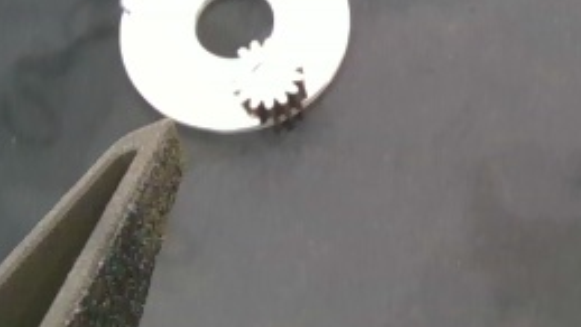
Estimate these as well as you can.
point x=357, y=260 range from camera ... 0.395 m
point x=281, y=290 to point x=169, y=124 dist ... 0.285 m
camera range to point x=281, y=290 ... 0.397 m
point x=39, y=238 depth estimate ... 0.099 m
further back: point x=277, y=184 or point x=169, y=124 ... point x=277, y=184
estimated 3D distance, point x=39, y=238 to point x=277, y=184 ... 0.319 m
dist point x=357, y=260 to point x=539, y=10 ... 0.189 m
